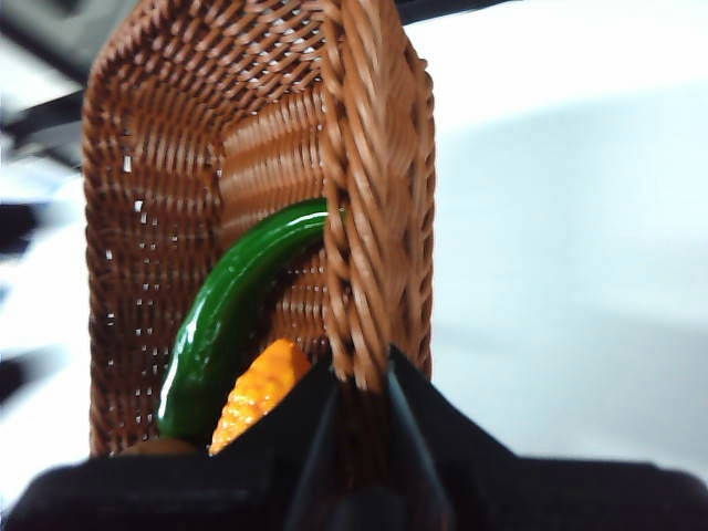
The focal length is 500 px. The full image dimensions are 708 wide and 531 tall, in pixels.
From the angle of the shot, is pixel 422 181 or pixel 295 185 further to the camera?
pixel 295 185

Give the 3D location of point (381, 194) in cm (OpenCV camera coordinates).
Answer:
(0.4, -1.6, 11.3)

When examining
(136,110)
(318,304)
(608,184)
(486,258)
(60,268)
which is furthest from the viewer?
(60,268)

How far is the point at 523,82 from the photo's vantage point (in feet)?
1.288

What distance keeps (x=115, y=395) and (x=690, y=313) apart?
295 mm

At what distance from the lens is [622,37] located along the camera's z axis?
14.05 inches

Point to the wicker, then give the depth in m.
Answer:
(360,382), 0.111 m

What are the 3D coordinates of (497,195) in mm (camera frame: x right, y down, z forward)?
(99, -51, 367)

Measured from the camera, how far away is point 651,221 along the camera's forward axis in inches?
11.72

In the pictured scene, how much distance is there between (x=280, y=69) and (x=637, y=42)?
0.891 ft

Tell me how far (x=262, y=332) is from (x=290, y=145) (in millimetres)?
86

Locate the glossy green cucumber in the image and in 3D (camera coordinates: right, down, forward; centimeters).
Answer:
[227,321], at (-5.7, 2.4, 20.9)

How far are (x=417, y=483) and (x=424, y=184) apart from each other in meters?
0.089

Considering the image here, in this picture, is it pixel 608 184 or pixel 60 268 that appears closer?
pixel 608 184

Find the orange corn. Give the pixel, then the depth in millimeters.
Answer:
[260,392], 183 millimeters

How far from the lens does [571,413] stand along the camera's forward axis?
11.20 inches

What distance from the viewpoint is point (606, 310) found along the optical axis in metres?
0.293

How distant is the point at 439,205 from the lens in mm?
395

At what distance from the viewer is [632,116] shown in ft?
1.083

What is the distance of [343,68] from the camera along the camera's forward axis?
11.8cm
